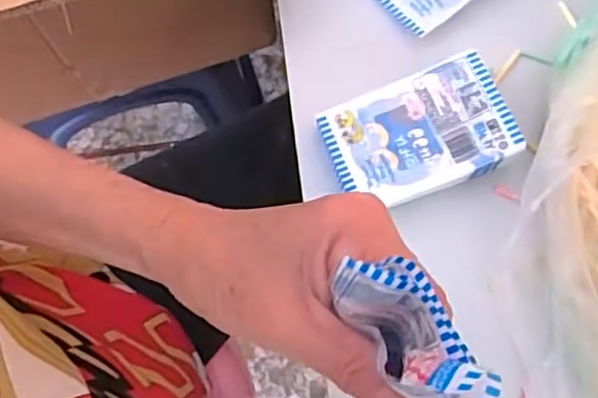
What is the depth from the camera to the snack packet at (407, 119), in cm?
40.0
